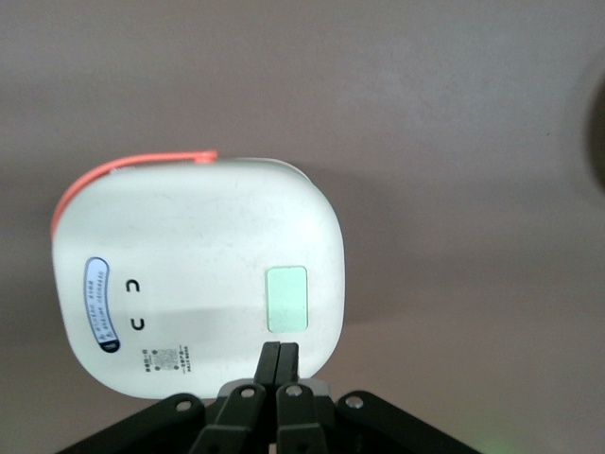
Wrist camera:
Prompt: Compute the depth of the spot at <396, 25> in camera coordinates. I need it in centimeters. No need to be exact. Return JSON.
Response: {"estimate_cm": 36}

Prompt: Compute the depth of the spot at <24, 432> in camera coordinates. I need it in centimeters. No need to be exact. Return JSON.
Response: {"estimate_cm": 45}

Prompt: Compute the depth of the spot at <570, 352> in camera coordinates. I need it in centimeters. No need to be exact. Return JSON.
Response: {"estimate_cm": 45}

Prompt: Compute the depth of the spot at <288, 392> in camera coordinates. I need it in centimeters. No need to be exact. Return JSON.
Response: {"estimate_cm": 11}

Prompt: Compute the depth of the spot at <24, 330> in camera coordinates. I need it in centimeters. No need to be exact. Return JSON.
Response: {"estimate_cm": 42}

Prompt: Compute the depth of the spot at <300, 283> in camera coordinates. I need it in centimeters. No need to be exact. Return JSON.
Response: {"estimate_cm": 23}

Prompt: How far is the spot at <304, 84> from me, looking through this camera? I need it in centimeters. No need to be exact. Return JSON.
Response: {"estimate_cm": 37}

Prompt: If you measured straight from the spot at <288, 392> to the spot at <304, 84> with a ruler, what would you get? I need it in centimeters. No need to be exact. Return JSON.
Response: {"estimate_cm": 33}

